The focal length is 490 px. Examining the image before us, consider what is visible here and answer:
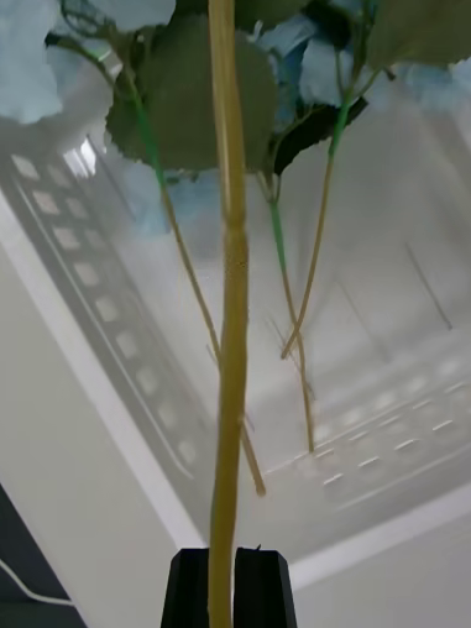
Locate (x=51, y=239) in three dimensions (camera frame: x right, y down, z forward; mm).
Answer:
(-112, -45, 293)

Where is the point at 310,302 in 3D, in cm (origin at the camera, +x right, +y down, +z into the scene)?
(5.4, -0.8, 35.3)

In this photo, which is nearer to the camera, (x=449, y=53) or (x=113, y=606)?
(x=449, y=53)

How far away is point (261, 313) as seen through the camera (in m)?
0.357

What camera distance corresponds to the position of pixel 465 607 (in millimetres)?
366

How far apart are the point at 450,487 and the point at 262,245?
198 mm

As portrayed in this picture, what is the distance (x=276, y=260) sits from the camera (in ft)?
1.159

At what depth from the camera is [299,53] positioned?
277mm

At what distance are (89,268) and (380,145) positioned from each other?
219 mm

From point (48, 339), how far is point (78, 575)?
7.80 inches

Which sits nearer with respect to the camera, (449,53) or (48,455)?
(449,53)

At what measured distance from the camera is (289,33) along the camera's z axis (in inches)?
10.55

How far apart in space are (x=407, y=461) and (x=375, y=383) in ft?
0.190

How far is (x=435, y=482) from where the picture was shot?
29.0cm

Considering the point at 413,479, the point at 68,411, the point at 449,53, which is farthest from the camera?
the point at 68,411

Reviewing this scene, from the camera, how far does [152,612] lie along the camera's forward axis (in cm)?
39.0

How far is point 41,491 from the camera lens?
1.282 ft

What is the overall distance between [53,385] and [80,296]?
0.399ft

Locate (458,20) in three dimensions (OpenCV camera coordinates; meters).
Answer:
(0.102, -0.135, 0.223)

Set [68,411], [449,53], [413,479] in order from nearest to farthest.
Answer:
[449,53] → [413,479] → [68,411]

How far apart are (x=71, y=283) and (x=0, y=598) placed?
302 millimetres

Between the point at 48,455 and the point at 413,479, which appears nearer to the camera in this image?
the point at 413,479

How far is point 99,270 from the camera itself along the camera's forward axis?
34.3 centimetres
